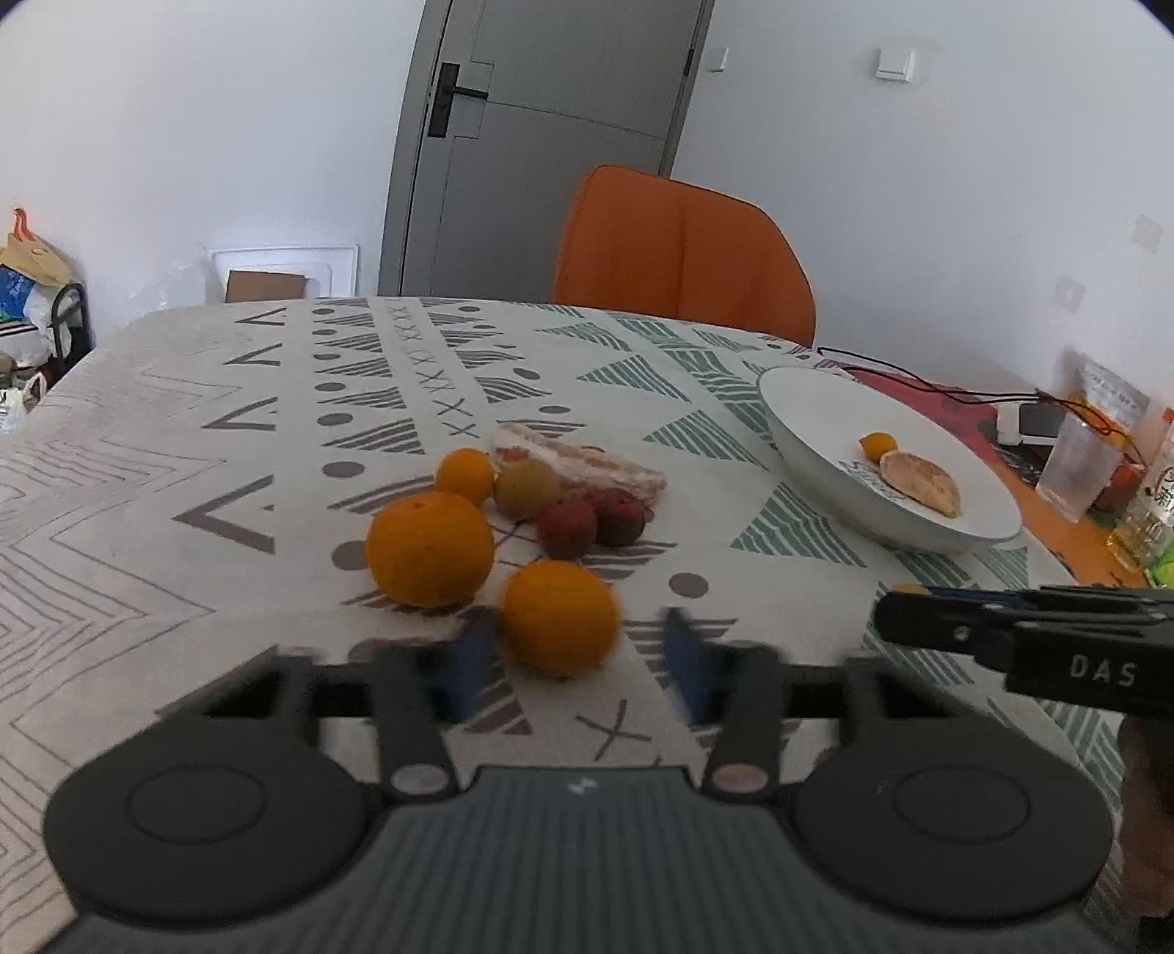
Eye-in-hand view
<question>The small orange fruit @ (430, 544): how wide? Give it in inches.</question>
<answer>Approximately 1.7 inches</answer>
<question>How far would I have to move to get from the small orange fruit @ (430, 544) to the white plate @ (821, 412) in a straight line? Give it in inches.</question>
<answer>Approximately 12.4 inches</answer>
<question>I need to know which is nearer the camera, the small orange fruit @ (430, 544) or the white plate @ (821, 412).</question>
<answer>The small orange fruit</answer>
